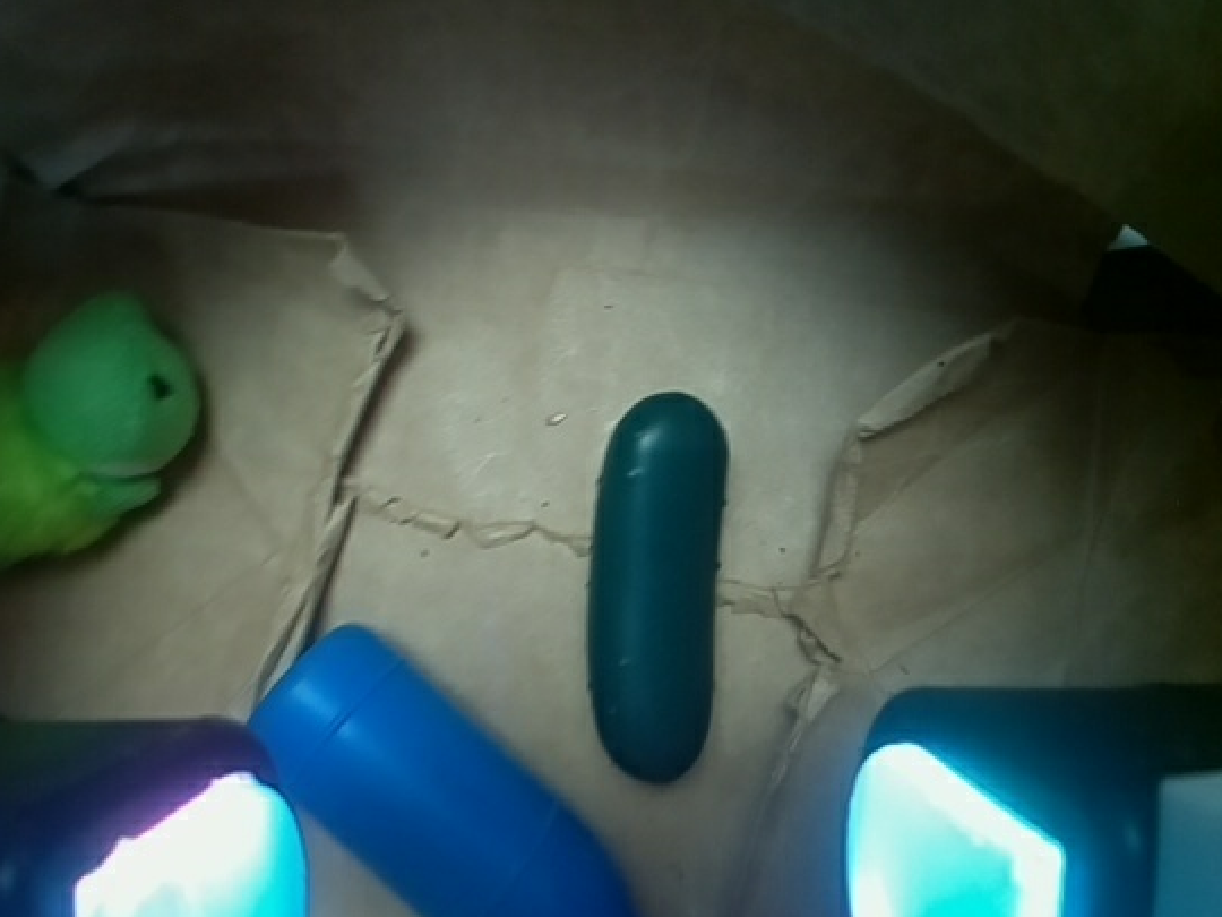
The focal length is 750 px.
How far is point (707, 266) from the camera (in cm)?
15.6
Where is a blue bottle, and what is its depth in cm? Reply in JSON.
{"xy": [453, 854], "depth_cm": 13.0}
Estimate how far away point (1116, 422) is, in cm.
13.5
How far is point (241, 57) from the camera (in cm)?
14.2
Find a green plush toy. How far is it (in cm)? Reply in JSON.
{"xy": [57, 440], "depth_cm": 14.3}
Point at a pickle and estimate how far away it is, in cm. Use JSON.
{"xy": [657, 585], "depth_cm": 13.7}
